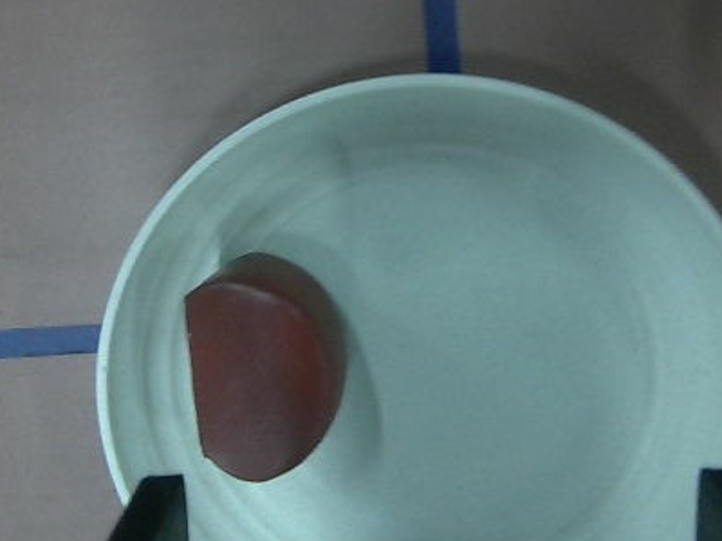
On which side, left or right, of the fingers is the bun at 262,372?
It's left for the bun at 262,372.
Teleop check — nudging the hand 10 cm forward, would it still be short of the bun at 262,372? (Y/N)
N
